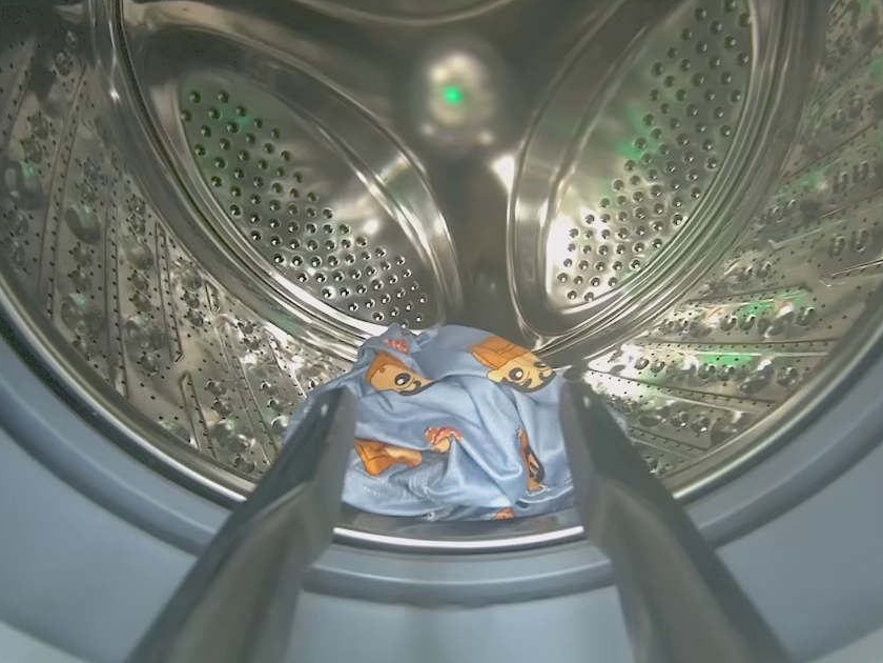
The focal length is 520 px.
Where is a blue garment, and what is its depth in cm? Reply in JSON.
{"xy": [459, 446], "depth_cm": 26.9}
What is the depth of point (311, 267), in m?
0.49
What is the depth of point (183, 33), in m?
0.37
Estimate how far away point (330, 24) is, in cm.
37.9
